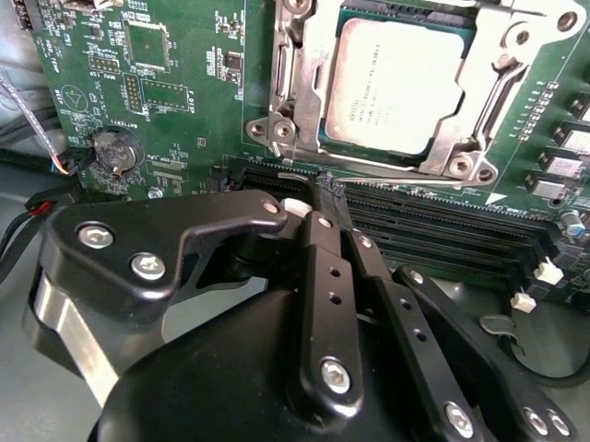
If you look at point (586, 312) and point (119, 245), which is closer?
point (119, 245)

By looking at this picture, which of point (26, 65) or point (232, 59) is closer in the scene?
point (232, 59)

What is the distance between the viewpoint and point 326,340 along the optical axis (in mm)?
71

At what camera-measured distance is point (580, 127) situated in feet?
0.400

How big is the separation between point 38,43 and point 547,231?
0.735 feet

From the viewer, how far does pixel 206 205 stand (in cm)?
9.9

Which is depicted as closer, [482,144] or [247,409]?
[247,409]

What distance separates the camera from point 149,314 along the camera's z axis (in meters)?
0.069

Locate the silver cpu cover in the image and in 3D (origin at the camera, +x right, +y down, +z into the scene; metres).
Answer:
(292, 93), at (-0.001, -0.046, 0.134)

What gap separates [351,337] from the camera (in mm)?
75

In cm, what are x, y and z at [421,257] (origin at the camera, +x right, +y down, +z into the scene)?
(6.2, 1.9, 17.8)

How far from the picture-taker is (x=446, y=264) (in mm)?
178

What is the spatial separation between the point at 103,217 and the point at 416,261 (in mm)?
146

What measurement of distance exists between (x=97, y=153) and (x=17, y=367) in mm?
94

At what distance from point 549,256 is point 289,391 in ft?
0.441

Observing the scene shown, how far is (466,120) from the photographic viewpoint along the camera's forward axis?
127 mm

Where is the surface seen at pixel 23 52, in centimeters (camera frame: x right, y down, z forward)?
(-12.6, -7.7, 16.8)

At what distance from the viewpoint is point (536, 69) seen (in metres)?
0.119

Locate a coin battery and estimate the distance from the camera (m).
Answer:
(115, 152), 0.168 m

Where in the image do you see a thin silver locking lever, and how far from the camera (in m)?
[408,181], 0.151 m
